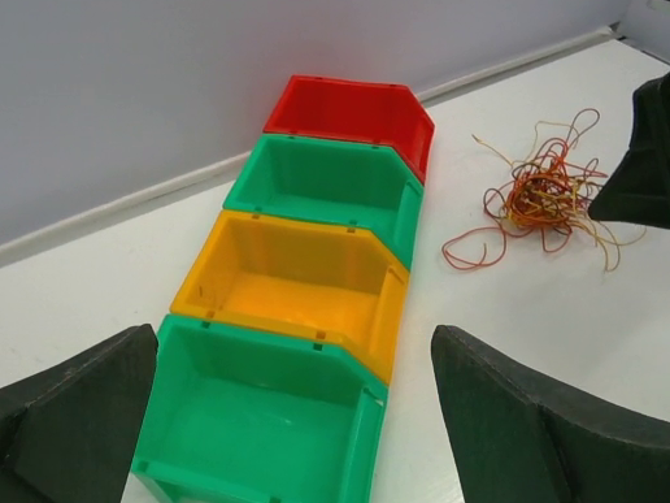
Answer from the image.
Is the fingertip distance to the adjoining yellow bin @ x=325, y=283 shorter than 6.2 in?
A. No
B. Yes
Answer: A.
